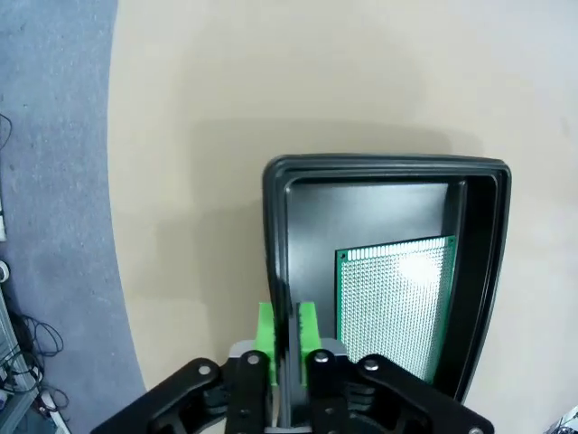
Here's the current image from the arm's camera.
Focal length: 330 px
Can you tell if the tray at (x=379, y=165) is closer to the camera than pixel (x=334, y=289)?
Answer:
yes
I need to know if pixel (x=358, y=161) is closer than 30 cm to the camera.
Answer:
yes
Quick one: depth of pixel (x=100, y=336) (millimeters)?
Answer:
~1069 mm
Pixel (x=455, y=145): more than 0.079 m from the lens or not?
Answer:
yes
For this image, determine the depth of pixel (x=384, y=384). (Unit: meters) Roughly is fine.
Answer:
~0.09 m
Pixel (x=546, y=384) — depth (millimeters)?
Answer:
~260 mm
